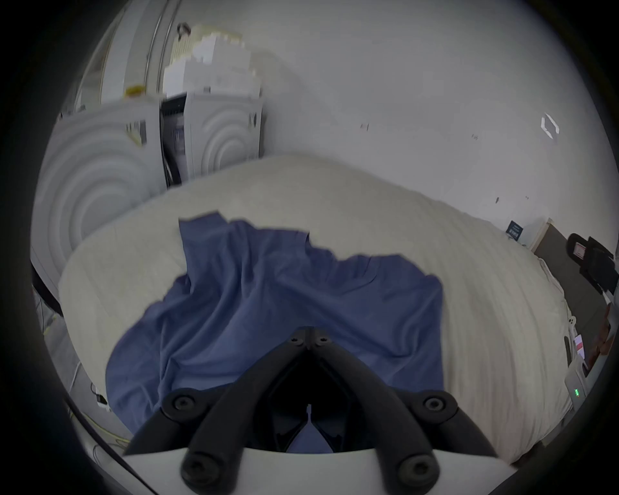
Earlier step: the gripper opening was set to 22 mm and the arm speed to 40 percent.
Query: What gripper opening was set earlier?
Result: The gripper opening was set to 22 mm.
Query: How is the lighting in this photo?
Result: It is rather dim, with black corners around a wide, rounded view.
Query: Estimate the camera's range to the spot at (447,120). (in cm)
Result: 64 cm.
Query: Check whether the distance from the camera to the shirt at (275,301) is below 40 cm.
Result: Yes.
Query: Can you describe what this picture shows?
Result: A dark robot gripper faces a blue garment spread on a pale cloth-covered surface, with white panels marked with circular ridges at the left and a plain wall behind.
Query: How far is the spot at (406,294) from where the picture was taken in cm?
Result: 25 cm.
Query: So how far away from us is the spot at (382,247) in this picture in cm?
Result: 35 cm.
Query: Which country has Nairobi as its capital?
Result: Kenya
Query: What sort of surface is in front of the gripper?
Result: It is a broad surface covered in pale, cream-coloured cloth.
